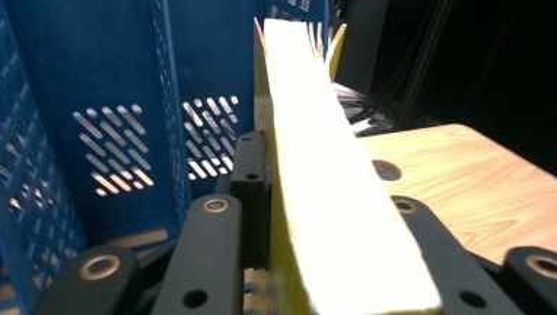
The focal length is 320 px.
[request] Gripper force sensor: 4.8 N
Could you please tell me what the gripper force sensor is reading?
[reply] The gripper force sensor is reading 4.8 N.
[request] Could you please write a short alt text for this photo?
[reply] A robot gripper holds a pale, upright object beside a blue perforated plastic crate and a wooden surface.
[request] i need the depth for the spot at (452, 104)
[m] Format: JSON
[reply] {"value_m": 1.507}
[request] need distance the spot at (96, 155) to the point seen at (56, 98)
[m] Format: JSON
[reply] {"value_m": 0.055}
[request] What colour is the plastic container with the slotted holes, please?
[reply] Blue
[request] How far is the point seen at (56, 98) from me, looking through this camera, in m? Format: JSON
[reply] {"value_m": 0.222}
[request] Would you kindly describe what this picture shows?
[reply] A close-up view from a gripper shows its black fingers around a bright, pale object with yellowish sides, with a slotted plastic container on the left and a light wood-look surface with a round hole on the right.
